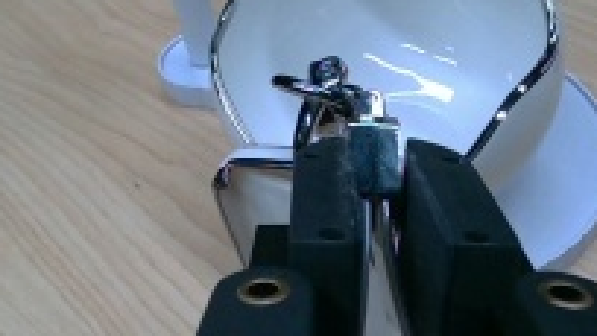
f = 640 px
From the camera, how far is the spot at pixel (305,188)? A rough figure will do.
approx. 4 inches
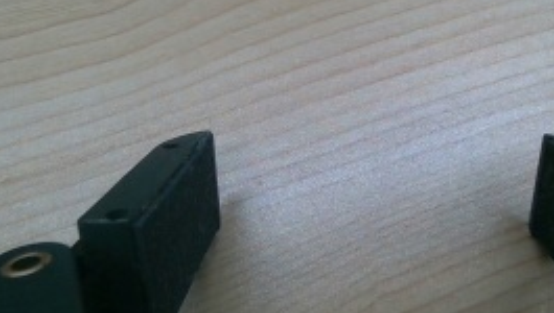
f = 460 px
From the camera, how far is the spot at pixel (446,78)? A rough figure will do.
approx. 5 inches
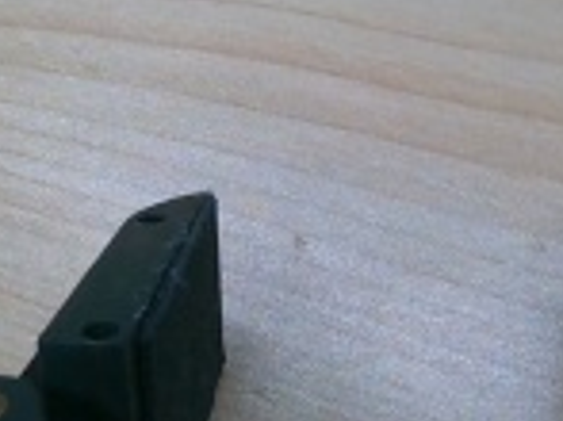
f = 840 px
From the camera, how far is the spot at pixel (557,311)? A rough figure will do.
approx. 4 inches
